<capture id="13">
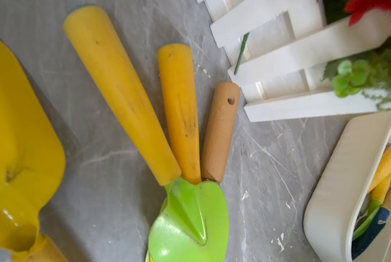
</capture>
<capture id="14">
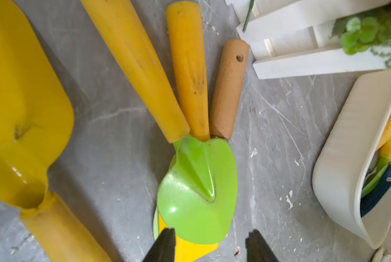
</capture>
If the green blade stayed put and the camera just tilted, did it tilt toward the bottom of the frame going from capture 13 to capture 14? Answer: yes
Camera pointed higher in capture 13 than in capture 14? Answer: yes
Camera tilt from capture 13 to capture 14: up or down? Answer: down
